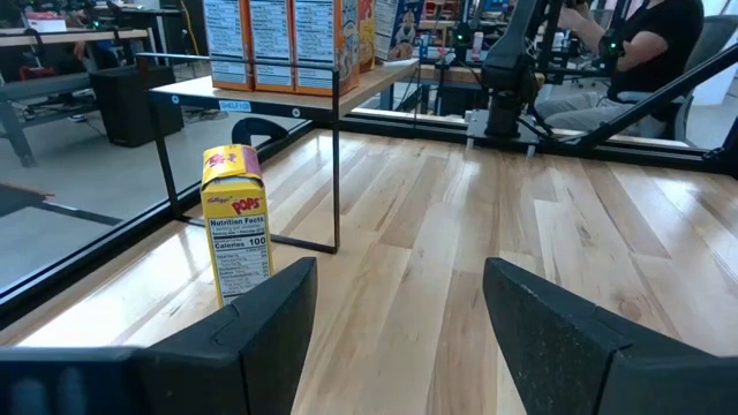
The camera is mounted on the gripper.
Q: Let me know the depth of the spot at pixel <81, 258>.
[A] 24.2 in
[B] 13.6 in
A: [B] 13.6 in
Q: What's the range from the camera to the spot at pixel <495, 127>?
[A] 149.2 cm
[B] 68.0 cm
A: [B] 68.0 cm
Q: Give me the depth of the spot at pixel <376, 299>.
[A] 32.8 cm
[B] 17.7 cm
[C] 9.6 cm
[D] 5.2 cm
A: [A] 32.8 cm
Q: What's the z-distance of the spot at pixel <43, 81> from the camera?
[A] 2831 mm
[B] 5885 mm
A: [A] 2831 mm
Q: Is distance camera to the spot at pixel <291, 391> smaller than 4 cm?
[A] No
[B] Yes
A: [A] No
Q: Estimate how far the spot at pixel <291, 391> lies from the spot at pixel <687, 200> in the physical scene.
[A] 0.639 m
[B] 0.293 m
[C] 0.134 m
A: [A] 0.639 m
